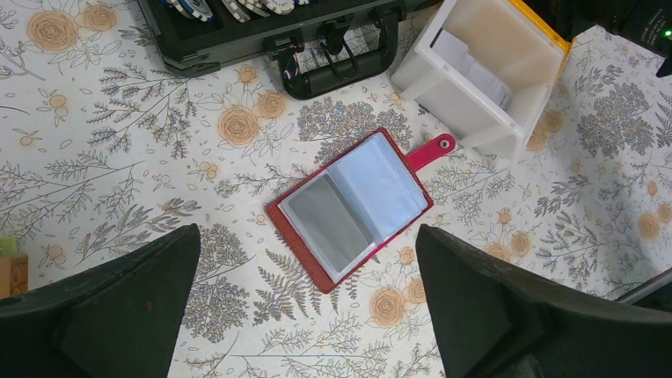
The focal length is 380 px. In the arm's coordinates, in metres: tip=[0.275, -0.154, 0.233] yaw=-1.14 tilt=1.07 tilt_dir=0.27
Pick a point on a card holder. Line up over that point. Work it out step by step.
Card holder: pixel (338, 216)
Where the gripper would land: (246, 246)
Offset right in the image ≈ 0.089 m
Offset up in the image ≈ 0.031 m
Image right, in the arm's axes = (cos(yaw), sin(yaw)) = (cos(-1.14), sin(-1.14)) = (0.418, -0.909)
Image up, in the arm's axes = (-sin(yaw), cos(yaw)) = (0.909, 0.418)
Move = offset right × image right + offset up × image up = 0.089 × (0.418, -0.909) + 0.031 × (0.909, 0.418) = (0.065, -0.068) m
Goal = tip + move = (0.275, -0.154) + (0.065, -0.068) = (0.340, -0.222) m
Length of the move = √(0.065² + (-0.068)²) = 0.094 m
Lined up already (within 0.02 m)? 0.094 ≥ 0.02, so no
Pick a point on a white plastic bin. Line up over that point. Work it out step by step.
White plastic bin: pixel (483, 16)
Where the gripper would land: (246, 246)
Offset right in the image ≈ 0.240 m
Offset up in the image ≈ 0.249 m
Image right, in the arm's axes = (cos(yaw), sin(yaw)) = (cos(-1.14), sin(-1.14)) = (0.418, -0.909)
Image up, in the arm's axes = (-sin(yaw), cos(yaw)) = (0.909, 0.418)
Move = offset right × image right + offset up × image up = 0.240 × (0.418, -0.909) + 0.249 × (0.909, 0.418) = (0.327, -0.114) m
Goal = tip + move = (0.275, -0.154) + (0.327, -0.114) = (0.602, -0.268) m
Length of the move = √(0.327² + (-0.114)²) = 0.346 m
Lined up already (within 0.02 m)? 0.346 ≥ 0.02, so no
